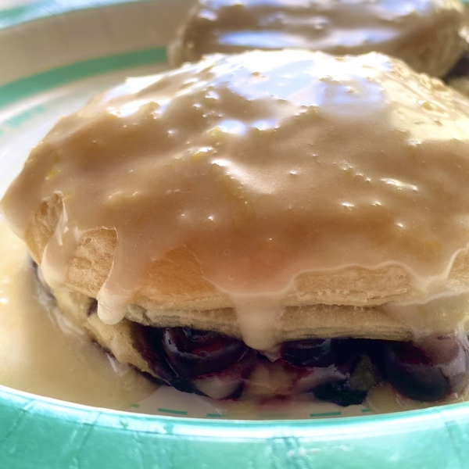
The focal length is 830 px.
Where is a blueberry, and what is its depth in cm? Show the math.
Location: (200, 351)
Endpoints: (162, 348), (243, 354)
Size in pixels = sqrt((243 - 162)^2 + (354 - 348)^2) = 81 px
Actual size: about 1.4 cm
Distance from the camera = focal length * actual size / size in pixels = 830 * 1.4 / 81 = 14.3 cm
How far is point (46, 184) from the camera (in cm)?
15.4
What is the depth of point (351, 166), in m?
0.14
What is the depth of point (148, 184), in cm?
14.4
